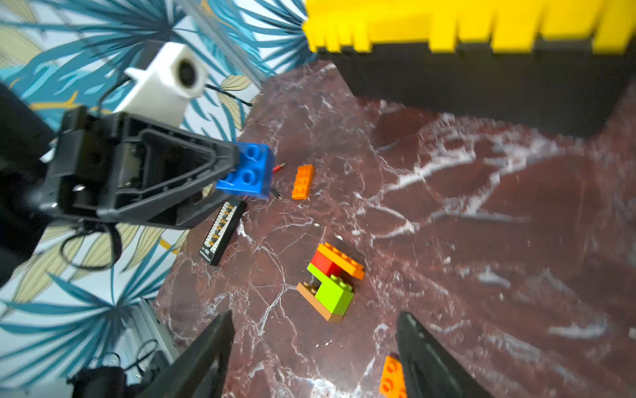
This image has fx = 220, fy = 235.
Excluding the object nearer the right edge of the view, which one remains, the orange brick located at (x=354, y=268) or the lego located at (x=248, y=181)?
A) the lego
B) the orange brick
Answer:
A
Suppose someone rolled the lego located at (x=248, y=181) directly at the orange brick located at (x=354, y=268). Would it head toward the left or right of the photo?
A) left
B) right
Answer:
B
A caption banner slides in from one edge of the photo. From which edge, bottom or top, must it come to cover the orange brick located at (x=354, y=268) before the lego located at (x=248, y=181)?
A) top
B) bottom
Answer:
B
